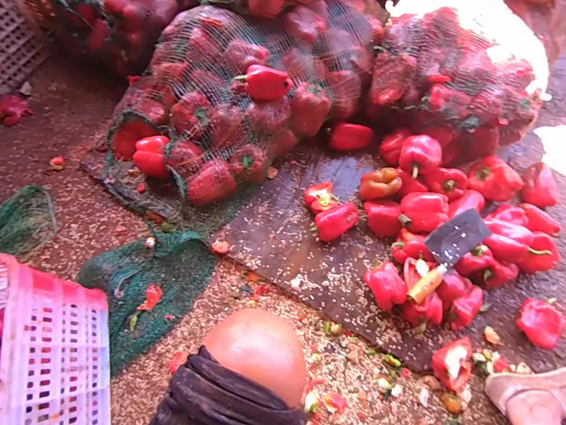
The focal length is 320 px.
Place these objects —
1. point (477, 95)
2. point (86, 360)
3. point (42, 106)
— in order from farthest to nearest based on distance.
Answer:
point (42, 106) → point (477, 95) → point (86, 360)

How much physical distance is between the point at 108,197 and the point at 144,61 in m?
0.398

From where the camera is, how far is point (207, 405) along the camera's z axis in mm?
263

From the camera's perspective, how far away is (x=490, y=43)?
79.3cm

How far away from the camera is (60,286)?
1.971ft

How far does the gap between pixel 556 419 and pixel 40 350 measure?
0.897 metres

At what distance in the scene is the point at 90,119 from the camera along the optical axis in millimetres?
988

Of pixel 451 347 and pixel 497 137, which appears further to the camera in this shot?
pixel 497 137

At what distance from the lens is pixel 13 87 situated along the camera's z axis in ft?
3.233

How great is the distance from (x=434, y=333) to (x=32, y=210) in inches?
39.96

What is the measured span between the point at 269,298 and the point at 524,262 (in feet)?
1.990

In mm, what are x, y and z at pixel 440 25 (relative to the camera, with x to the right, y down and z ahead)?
(379, -450, 768)

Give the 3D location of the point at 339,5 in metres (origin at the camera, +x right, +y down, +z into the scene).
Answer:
(0.149, -0.542, 0.842)

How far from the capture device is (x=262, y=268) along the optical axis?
77.5 centimetres

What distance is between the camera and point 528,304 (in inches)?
28.67

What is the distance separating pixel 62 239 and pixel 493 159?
3.586 feet

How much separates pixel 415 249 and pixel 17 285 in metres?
0.726

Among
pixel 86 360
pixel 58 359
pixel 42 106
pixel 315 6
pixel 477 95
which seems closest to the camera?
pixel 58 359

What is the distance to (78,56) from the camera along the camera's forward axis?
0.945 metres

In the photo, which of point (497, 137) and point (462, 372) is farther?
point (497, 137)

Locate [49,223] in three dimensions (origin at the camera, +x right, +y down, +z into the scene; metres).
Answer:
(-0.587, 0.028, 0.821)

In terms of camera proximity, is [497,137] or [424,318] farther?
[497,137]

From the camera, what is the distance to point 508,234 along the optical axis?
715 mm
